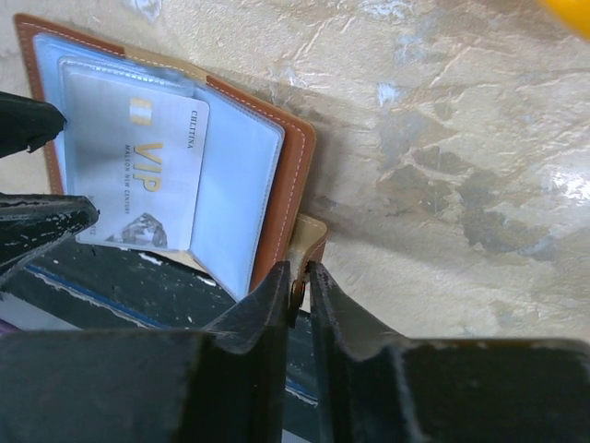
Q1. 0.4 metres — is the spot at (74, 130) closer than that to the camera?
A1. yes

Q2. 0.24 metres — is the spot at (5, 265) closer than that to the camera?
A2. yes

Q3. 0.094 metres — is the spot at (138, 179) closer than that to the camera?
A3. no

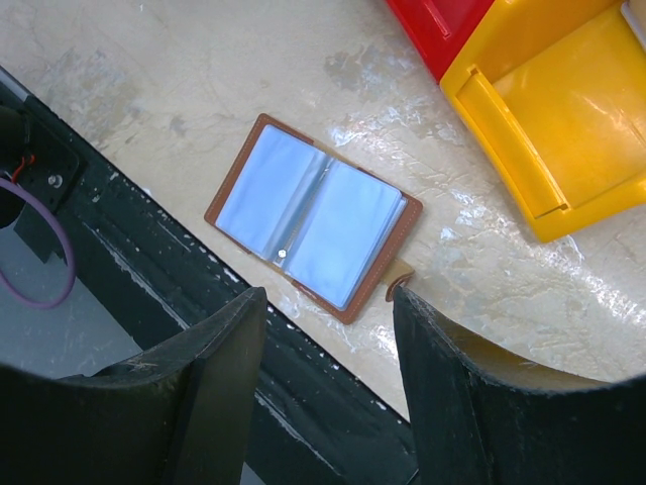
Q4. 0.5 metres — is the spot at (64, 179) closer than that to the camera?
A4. yes

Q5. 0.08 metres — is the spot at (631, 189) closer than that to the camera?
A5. no

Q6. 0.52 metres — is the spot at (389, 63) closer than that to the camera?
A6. yes

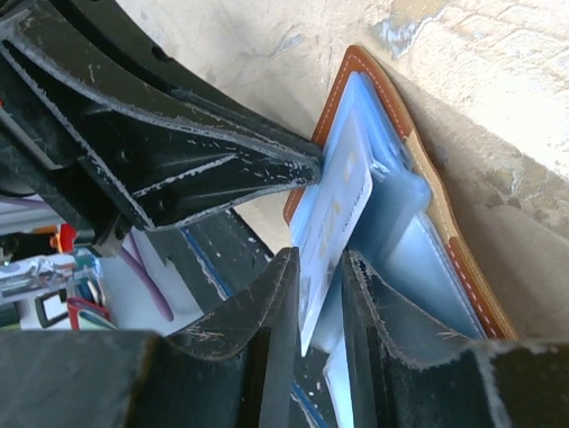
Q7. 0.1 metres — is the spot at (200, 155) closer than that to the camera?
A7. no

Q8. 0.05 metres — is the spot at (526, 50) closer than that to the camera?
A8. no

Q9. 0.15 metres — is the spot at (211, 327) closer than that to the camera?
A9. yes

